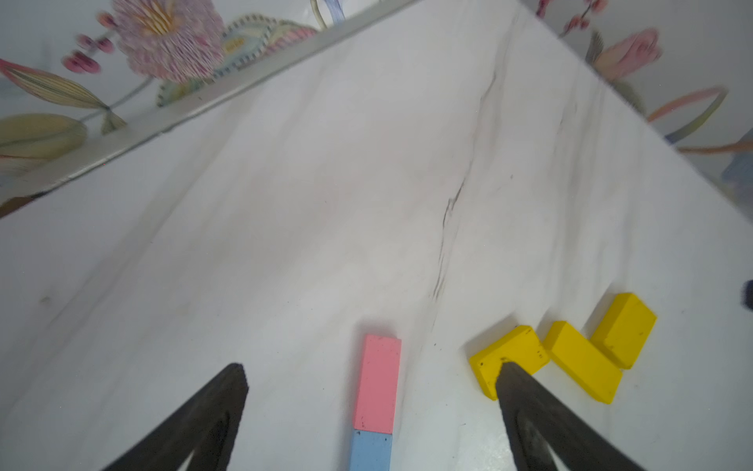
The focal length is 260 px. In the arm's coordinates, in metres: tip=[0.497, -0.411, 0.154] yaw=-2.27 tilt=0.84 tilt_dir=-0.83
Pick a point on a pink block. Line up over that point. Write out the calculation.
Pink block: at (377, 384)
Going straight down, the gripper lands at: (350, 355)
Error right in the image ≈ 0.019 m
Error up in the image ≈ -0.018 m
Image right, in the arm's axes = (cos(yaw), sin(yaw)) = (cos(-2.27), sin(-2.27)) = (-0.644, -0.765)
Image up, in the arm's axes = (-sin(yaw), cos(yaw)) = (0.765, -0.644)
Move = error right * image right + error up * image up = 0.019 * (-0.644, -0.765) + (-0.018) * (0.765, -0.644) = (-0.026, -0.003) m
Target = tip + move = (0.497, -0.411) + (-0.026, -0.003) = (0.471, -0.414) m
Distance to move = sqrt((-0.026)^2 + (-0.003)^2) = 0.026 m
Lined up before moving (within 0.02 m)? 0.026 >= 0.02, so no
